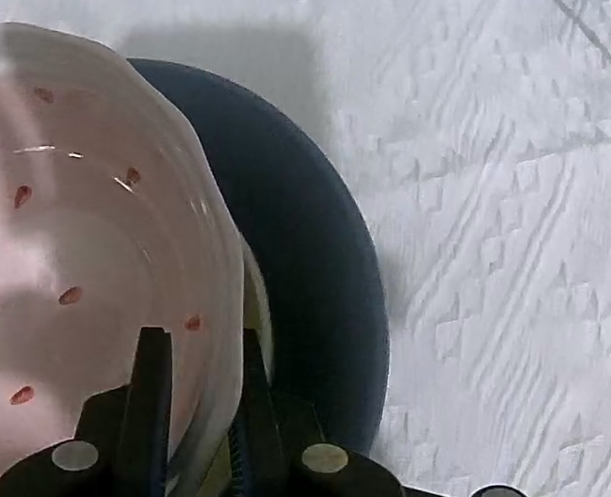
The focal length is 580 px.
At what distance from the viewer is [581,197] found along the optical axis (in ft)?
0.687

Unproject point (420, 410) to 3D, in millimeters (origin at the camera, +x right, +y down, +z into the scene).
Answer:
(40, 55, 190)

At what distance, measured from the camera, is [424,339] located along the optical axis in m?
0.199

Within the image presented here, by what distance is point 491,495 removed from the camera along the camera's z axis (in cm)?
7.7

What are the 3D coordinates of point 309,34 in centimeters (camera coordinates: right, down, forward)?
(0.4, -9.9, 25.7)

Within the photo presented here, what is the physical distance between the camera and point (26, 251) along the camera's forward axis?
15.1cm

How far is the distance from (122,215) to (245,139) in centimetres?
3.8

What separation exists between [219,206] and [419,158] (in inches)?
5.60

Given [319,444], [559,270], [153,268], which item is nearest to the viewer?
[319,444]

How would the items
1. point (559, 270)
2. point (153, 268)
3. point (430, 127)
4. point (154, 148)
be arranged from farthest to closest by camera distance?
1. point (430, 127)
2. point (559, 270)
3. point (153, 268)
4. point (154, 148)

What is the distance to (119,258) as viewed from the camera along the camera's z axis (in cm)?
14.8

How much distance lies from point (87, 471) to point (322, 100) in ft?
0.645

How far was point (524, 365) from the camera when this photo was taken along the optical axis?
19.0 cm

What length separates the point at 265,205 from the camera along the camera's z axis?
0.134 meters

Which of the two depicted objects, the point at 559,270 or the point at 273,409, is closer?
the point at 273,409

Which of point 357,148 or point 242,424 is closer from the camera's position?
point 242,424

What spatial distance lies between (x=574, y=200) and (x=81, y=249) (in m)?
0.178

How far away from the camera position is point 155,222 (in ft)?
0.458

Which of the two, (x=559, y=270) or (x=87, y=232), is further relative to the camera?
(x=559, y=270)

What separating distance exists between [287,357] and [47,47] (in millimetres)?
84

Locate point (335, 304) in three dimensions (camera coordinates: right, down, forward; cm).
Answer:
(0.7, 1.2, 12.2)

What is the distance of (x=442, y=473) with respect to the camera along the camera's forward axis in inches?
7.12

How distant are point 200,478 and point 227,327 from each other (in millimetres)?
27
